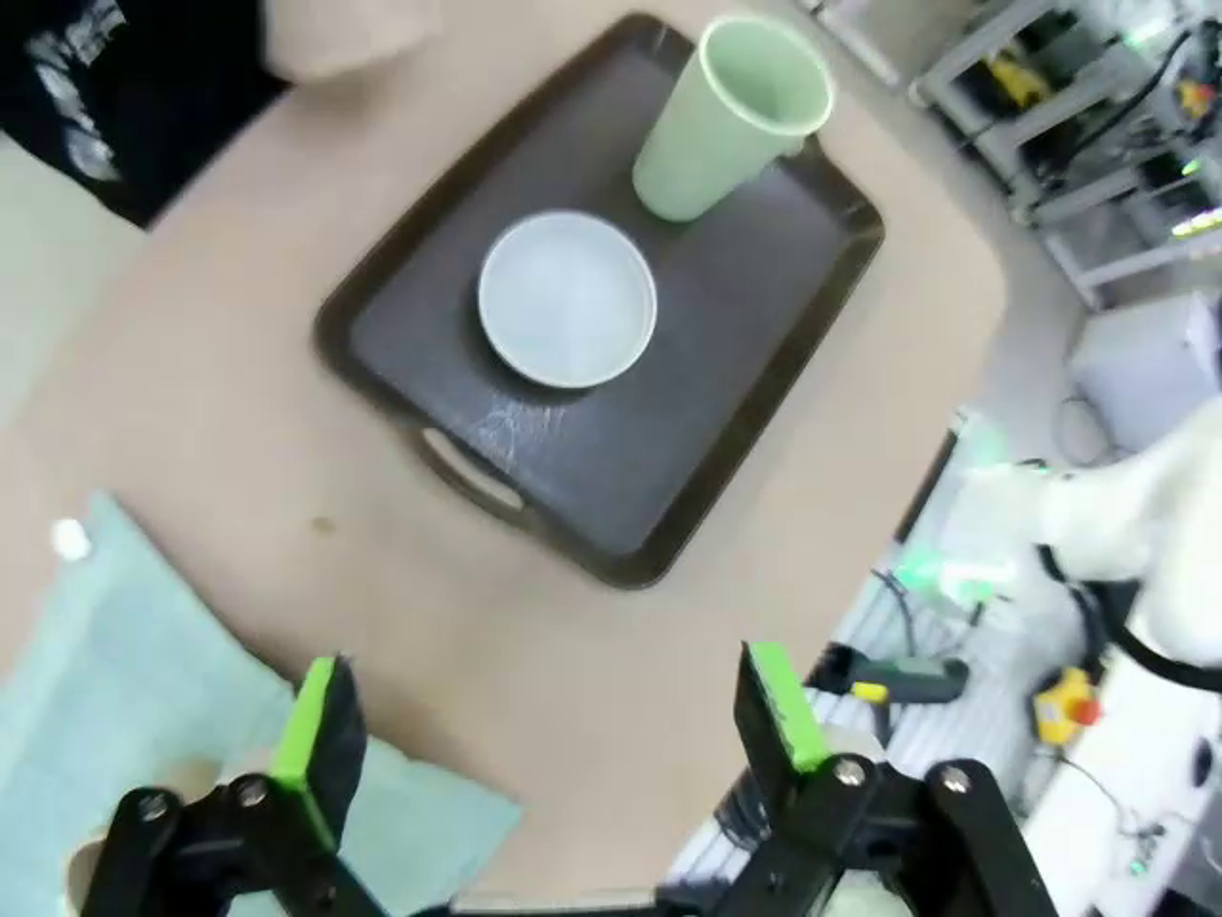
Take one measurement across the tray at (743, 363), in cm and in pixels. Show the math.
True size: about 28.7 cm
Edges: (451, 168), (767, 421)
Apparent size = sqrt((767 - 451)^2 + (421 - 168)^2) = 405 px
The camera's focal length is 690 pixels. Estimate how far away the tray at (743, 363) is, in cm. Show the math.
Depth = focal length * true size / apparent size = 690 * 28.7 / 405 = 48.9 cm
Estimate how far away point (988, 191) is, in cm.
184.6
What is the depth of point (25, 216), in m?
1.099
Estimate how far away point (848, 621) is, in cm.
69.7
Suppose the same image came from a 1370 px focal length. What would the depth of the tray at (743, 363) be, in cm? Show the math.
Depth = focal length * true size / apparent size = 1370 * 28.7 / 405 = 97.1 cm
